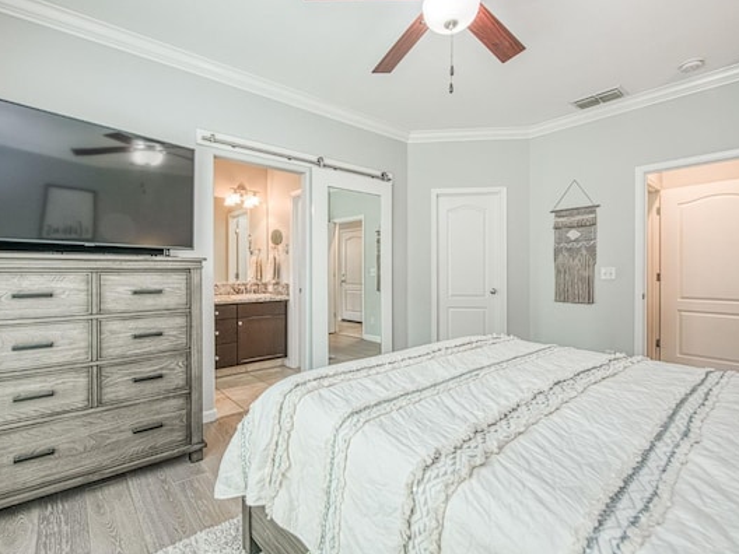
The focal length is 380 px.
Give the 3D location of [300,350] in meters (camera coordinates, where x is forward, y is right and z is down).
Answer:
(4.37, -0.82, 0.86)

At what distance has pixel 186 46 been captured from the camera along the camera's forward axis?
101 inches

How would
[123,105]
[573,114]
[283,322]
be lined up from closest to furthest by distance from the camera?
[123,105]
[573,114]
[283,322]

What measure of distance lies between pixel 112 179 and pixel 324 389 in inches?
72.6

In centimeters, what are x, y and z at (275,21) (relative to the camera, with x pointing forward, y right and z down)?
(233, -60, -162)

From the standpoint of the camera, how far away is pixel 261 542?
1458 mm

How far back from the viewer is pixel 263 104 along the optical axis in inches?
123

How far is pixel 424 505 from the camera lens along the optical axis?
0.84 meters

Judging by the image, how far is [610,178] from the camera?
12.0 ft

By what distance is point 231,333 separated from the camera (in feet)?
14.2

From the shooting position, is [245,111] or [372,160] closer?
[245,111]

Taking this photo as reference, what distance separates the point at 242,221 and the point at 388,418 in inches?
176

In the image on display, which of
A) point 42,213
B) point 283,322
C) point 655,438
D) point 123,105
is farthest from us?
point 283,322

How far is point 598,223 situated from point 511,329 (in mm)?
1351

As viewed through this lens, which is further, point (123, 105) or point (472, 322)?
point (472, 322)

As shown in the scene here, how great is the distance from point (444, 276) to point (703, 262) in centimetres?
271

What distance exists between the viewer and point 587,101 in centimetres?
350

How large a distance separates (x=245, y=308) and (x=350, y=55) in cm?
296

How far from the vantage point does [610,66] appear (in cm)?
295

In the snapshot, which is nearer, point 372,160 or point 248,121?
point 248,121

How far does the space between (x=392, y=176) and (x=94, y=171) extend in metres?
2.78

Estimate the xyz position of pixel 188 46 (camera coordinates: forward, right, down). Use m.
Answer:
(2.57, -1.29, -1.63)

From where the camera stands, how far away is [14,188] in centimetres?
183
